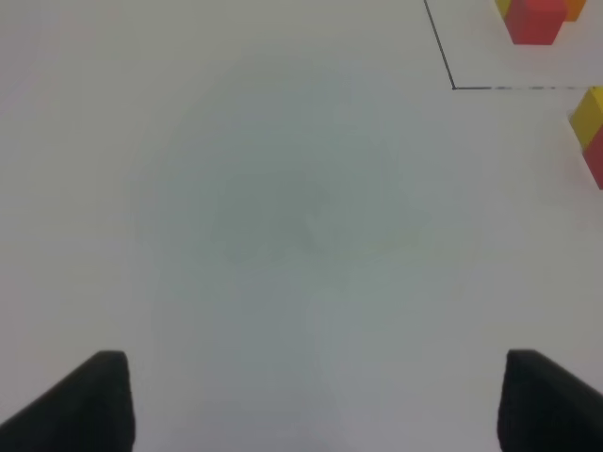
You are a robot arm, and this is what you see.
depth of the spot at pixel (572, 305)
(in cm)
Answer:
38.5
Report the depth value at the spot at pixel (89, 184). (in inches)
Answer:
16.4
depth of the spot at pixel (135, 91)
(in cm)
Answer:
47.7
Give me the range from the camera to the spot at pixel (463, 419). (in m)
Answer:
0.334
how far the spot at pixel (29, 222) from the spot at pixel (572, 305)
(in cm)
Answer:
37.1
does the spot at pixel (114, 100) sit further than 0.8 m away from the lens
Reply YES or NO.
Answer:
NO
